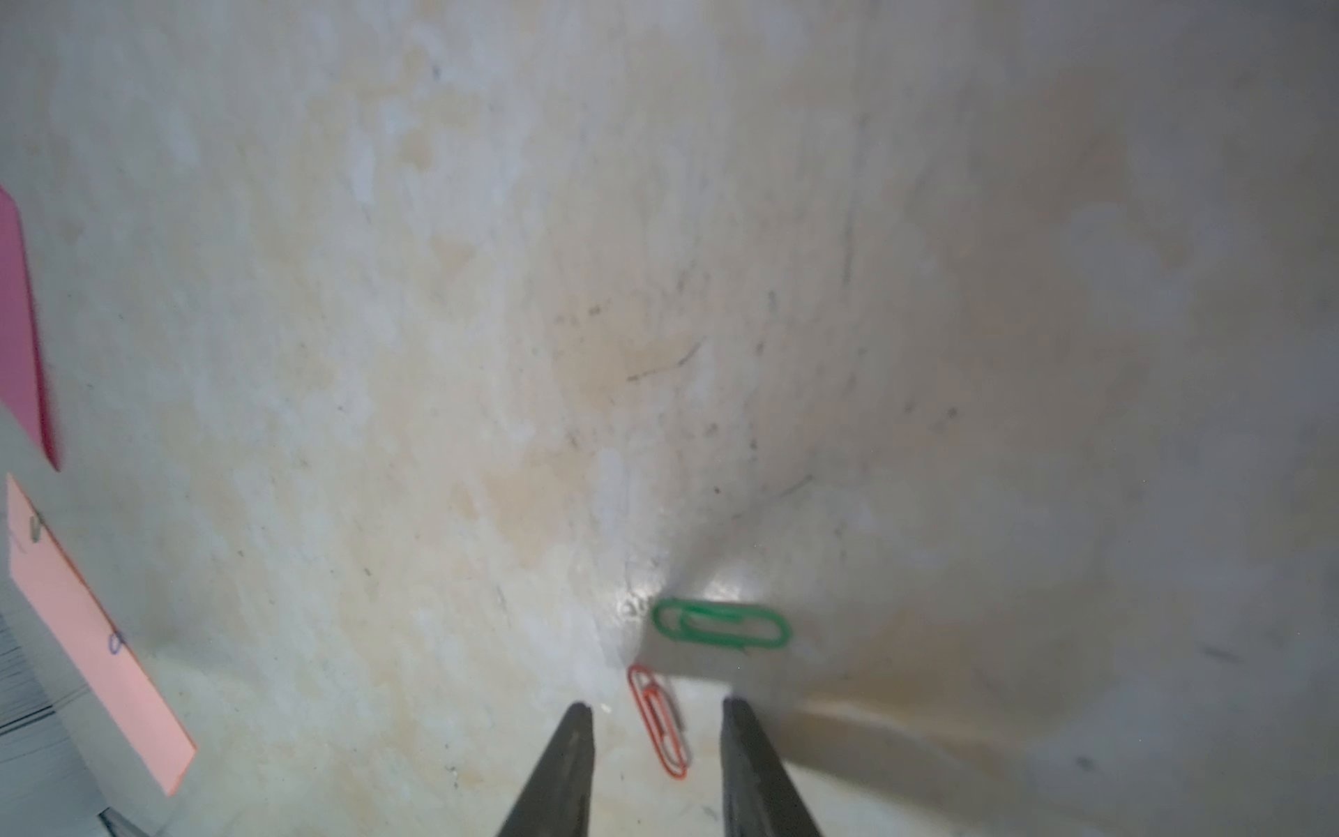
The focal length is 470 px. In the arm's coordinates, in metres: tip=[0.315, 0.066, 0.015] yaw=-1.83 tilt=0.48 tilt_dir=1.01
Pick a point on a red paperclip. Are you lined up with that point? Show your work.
Red paperclip: at (659, 720)
Going straight down, the gripper lands at: (673, 697)
Gap right in the image ≈ -0.003 m
Gap up in the image ≈ -0.008 m
Image right, in the arm's axes = (cos(yaw), sin(yaw)) = (cos(-1.83), sin(-1.83)) = (-0.256, -0.967)
Image up, in the arm's axes = (-sin(yaw), cos(yaw)) = (0.967, -0.256)
Move = gap right * image right + gap up * image up = -0.003 * (-0.256, -0.967) + (-0.008) * (0.967, -0.256) = (-0.007, 0.005) m
New position = tip + move = (0.315, 0.066) + (-0.007, 0.005) = (0.308, 0.071) m
Distance to move = sqrt((-0.007)^2 + 0.005^2) = 0.009 m
Lined up (within 0.02 m)? 0.009 < 0.02, so yes
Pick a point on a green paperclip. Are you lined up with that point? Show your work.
Green paperclip: at (721, 622)
Going straight down, the gripper lands at: (673, 697)
Gap right in the image ≈ 0.010 m
Gap up in the image ≈ 0.021 m
Image right, in the arm's axes = (cos(yaw), sin(yaw)) = (cos(-1.83), sin(-1.83)) = (-0.256, -0.967)
Image up, in the arm's axes = (-sin(yaw), cos(yaw)) = (0.967, -0.256)
Move = gap right * image right + gap up * image up = 0.010 * (-0.256, -0.967) + 0.021 * (0.967, -0.256) = (0.018, -0.015) m
New position = tip + move = (0.315, 0.066) + (0.018, -0.015) = (0.333, 0.051) m
Distance to move = sqrt(0.018^2 + (-0.015)^2) = 0.023 m
Lined up (within 0.02 m)? 0.023 >= 0.02, so no
